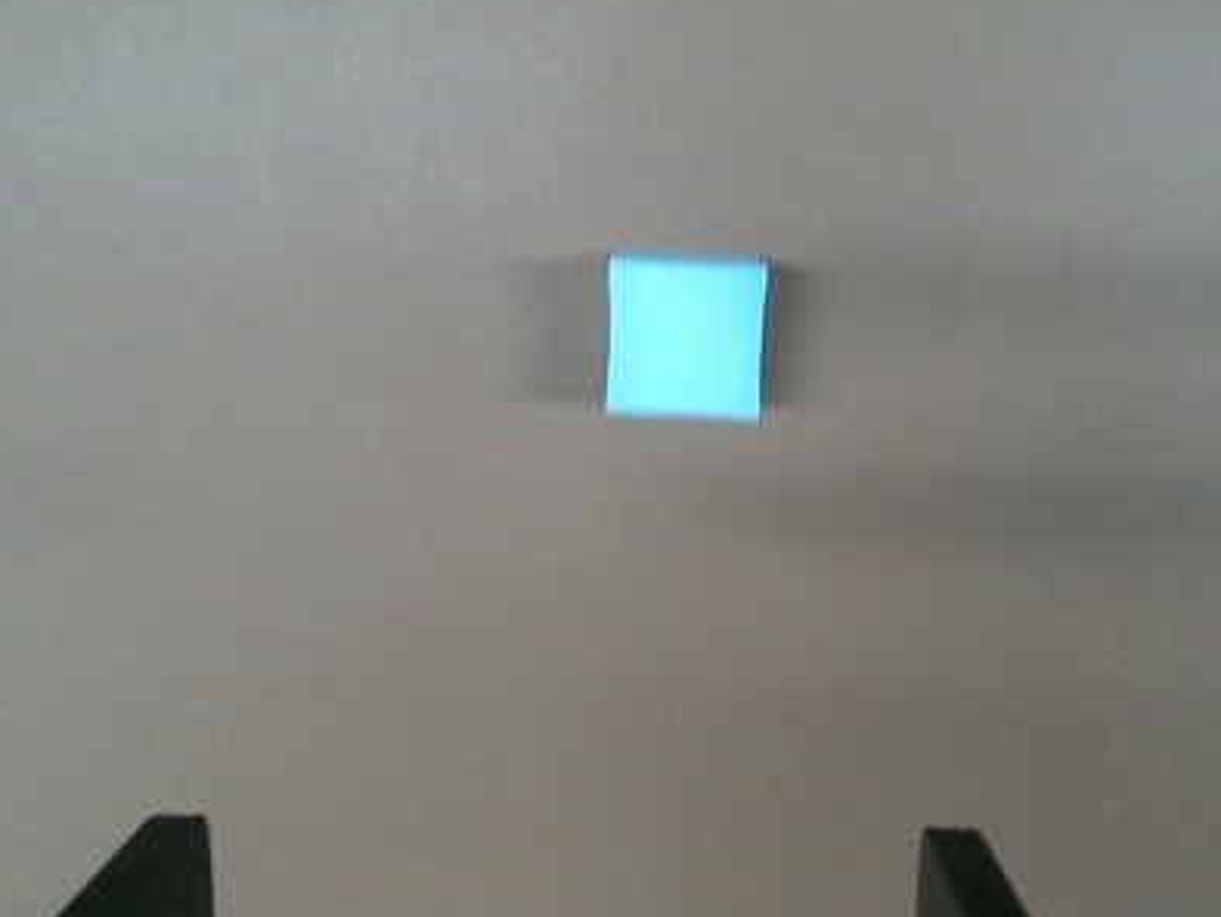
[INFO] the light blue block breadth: 5.9 centimetres
